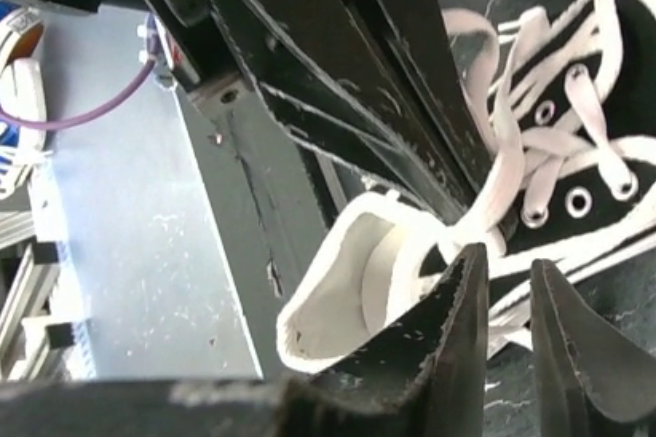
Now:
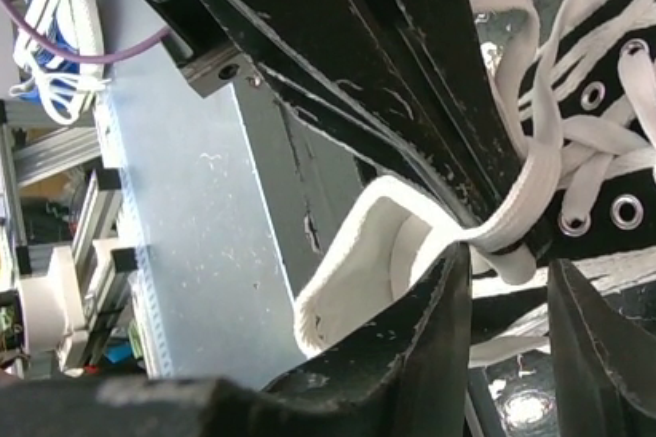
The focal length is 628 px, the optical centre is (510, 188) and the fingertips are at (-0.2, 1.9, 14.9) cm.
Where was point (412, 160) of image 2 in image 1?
[396, 156]
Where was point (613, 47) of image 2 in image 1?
[559, 73]
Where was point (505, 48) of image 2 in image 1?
[475, 66]
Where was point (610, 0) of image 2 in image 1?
[554, 38]
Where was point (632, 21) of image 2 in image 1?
[573, 52]
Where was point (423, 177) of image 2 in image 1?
[403, 175]
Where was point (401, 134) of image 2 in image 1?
[391, 126]
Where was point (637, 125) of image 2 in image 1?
[583, 130]
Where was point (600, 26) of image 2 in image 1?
[547, 58]
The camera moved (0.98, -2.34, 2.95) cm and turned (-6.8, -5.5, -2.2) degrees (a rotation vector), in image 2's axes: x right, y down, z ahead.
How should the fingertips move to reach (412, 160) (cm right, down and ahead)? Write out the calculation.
Same point in image 1: (396, 156)
Lens distortion: small
Without the rotation = (396, 156) rotated by (6.8, 5.5, 2.2) degrees = (459, 78)
Parallax in y = 78 - 160 = -82 px
Pixels from centre = 78 - 188 = -110 px
Depth = (focal length * move down - pixels from centre * move ahead) / parallax = (628 * (-2.34) - (-110) * 2.95) / (-82) = (-1469.52 - (-324.5)) / (-82) = -1145.02 / (-82) = 14.0 cm
Right of the camera = (x - centre x) * depth / focal length = (412 - 510) * 14.0 / 628 = -2.2 cm
Down from the camera = (y - centre y) * depth / focal length = (160 - 188) * 14.0 / 628 = -0.6 cm
From the fingertips = (right, down, depth) - fingertips = (-2.2, -0.6, 14.0) - (-0.2, 1.9, 14.9) = (-2.0, -2.5, -0.9) cm
Between the fingers? no
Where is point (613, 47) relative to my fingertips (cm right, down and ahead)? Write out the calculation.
Same point in image 1: (559, 73)
Lens distortion: small
Without the rotation = (559, 73) rotated by (6.8, 5.5, 2.2) degrees = (629, -5)
Parallax in y = -5 - 47 = -52 px
Pixels from centre = -5 - 188 = -193 px
Depth = (focal length * move down - pixels from centre * move ahead) / parallax = (628 * (-2.34) - (-193) * 2.95) / (-52) = (-1469.52 - (-569.35)) / (-52) = -900.17 / (-52) = 17.3 cm
Right of the camera = (x - centre x) * depth / focal length = (613 - 510) * 17.3 / 628 = 2.8 cm
Down from the camera = (y - centre y) * depth / focal length = (47 - 188) * 17.3 / 628 = -3.9 cm
From the fingertips = (right, down, depth) - fingertips = (2.8, -3.9, 17.3) - (-0.2, 1.9, 14.9) = (3.0, -5.8, 2.4) cm
Between the fingers? no
